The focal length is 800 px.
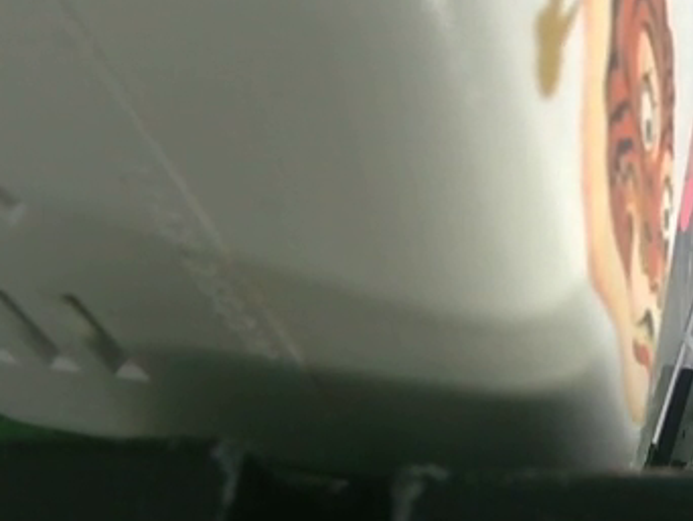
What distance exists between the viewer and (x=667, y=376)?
0.488 meters

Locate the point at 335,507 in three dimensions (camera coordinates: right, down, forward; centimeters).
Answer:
(-0.1, 1.4, 4.7)

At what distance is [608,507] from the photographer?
0.031m

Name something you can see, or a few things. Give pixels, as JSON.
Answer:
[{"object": "white glossy block", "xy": [221, 29]}]

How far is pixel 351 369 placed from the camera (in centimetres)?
6.7

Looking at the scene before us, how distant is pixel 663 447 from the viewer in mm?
500

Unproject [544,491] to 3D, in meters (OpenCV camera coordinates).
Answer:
(0.008, 0.009, 0.032)

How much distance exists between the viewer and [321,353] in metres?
0.067

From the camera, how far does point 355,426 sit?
0.073 m

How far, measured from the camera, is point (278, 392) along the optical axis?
73mm

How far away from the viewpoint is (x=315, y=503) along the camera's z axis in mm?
44
